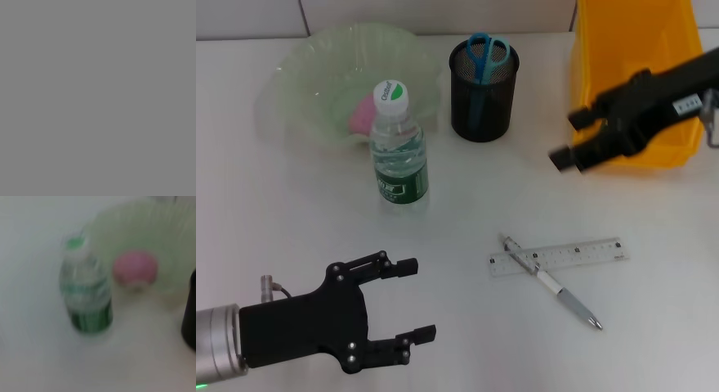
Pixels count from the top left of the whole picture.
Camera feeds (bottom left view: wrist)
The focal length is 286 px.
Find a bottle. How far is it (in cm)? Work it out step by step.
Location: (85, 293)
Opposite edges: (60, 291), (107, 275)
Size in pixels = √((107 − 60)² + (291 − 275)²) = 50 px
Actual size ≈ 5.9 cm
Depth = focal length × actual size ÷ size in pixels = 286 × 5.9 ÷ 50 = 33.7 cm
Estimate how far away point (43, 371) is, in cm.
39.0
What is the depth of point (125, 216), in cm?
52.9
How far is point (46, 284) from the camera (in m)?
0.51
